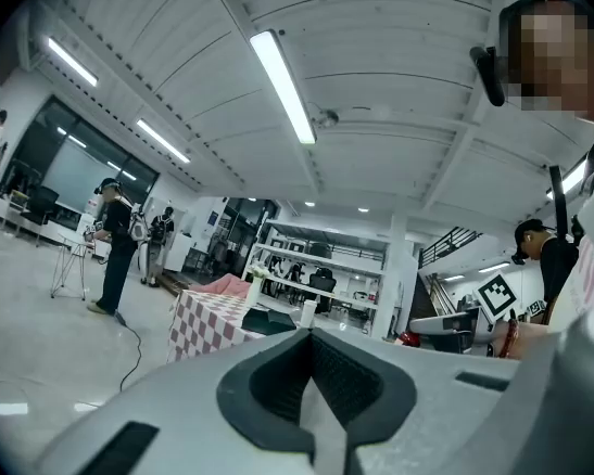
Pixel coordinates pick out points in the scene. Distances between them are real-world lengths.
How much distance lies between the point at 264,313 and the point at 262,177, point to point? ~3.14 m.
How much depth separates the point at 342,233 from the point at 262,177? ~1.25 m.
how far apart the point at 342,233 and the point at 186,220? ~4.43 m.
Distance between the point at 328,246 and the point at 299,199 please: ~1.39 m.
